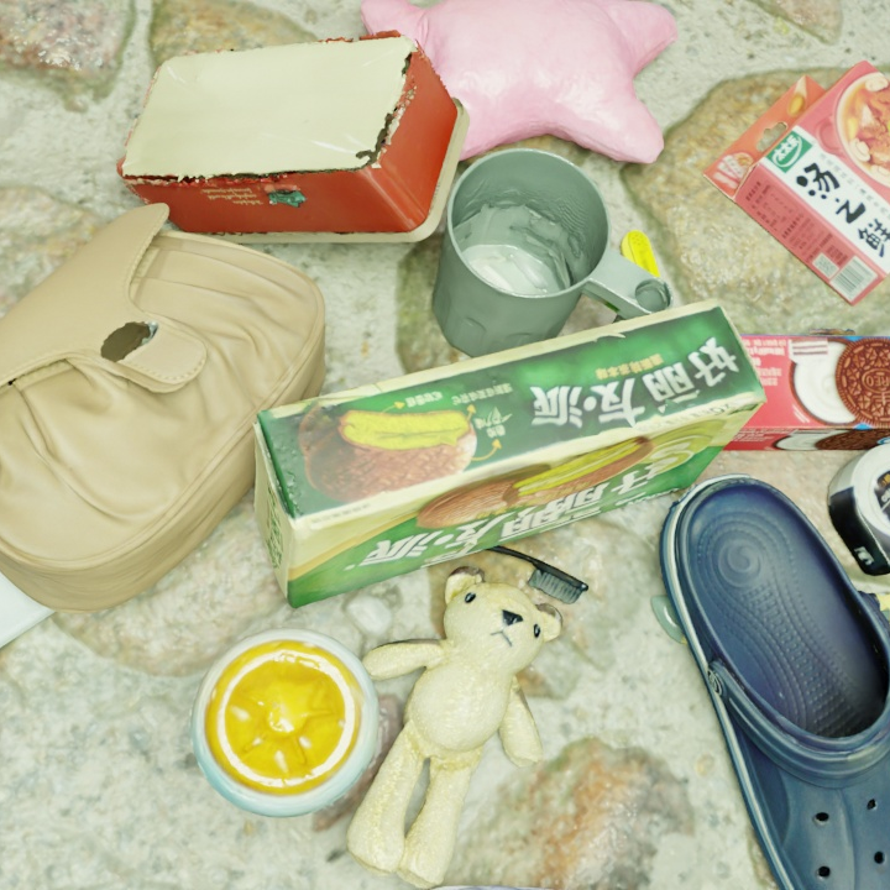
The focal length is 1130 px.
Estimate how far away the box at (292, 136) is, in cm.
58.5
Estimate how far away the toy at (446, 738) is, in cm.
55.5
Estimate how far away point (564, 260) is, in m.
0.570
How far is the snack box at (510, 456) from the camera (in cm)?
56.3
